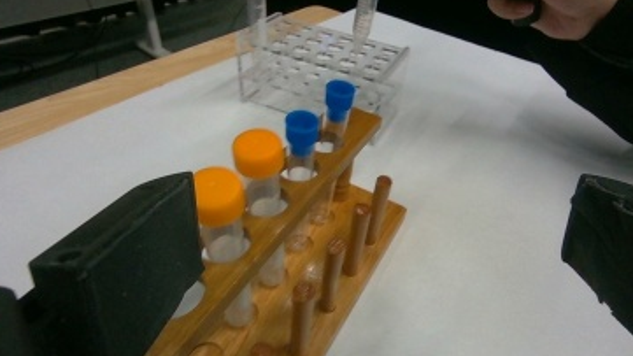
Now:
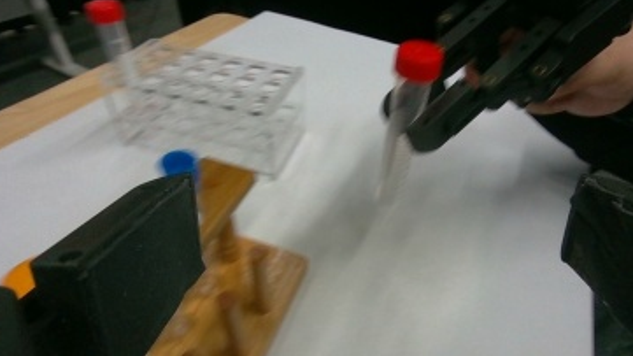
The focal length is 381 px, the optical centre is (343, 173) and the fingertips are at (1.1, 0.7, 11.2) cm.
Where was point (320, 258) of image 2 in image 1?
[416, 210]
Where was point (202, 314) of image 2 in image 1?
[318, 236]
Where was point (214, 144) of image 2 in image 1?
[322, 107]
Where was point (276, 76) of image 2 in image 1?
[384, 53]
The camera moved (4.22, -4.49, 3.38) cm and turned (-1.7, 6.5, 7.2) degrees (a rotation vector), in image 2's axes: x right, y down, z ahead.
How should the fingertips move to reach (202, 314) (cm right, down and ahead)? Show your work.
Match in image 1: (318, 236)
Lens distortion: small
Without the rotation = (318, 236) rotated by (1.7, -6.5, -7.2) degrees = (282, 231)
Shift in y = 231 - 314 = -83 px
Pixels from centre = 231 - 173 = 58 px
Depth = (focal length × move down - pixels from centre × move ahead) / shift = (381 × (-4.49) - 58 × 3.38) / (-83) = (-1710.69 - 196.04) / (-83) = -1906.73 / (-83) = 23.0 cm
Right of the camera = (x - centre x) × depth / focal length = (202 - 343) × 23.0 / 381 = -8.5 cm
Down from the camera = (y - centre y) × depth / focal length = (314 - 173) × 23.0 / 381 = 8.5 cm
Offset = (right, down, depth) - fingertips = (-8.5, 8.5, 23.0) - (1.1, 0.7, 11.2) = (-9.6, 7.8, 11.8) cm
Would closing now pinch that exact spot? no
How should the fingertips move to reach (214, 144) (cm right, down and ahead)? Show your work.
Match in image 1: (322, 107)
Lens distortion: small
Without the rotation = (322, 107) rotated by (1.7, -6.5, -7.2) degrees = (269, 100)
Shift in x = 269 - 214 = 55 px
Pixels from centre = 269 - 343 = -74 px
Depth = (focal length × move right - pixels from centre × move ahead) / shift = (381 × 4.22 - (-74) × 3.38) / 55 = (1607.82 - (-250.12)) / 55 = 1857.94 / 55 = 33.8 cm
Right of the camera = (x - centre x) × depth / focal length = (214 - 343) × 33.8 / 381 = -11.4 cm
Down from the camera = (y - centre y) × depth / focal length = (144 - 173) × 33.8 / 381 = -2.6 cm
Offset = (right, down, depth) - fingertips = (-11.4, -2.6, 33.8) - (1.1, 0.7, 11.2) = (-12.5, -3.3, 22.6) cm
Would closing now pinch that exact spot? no
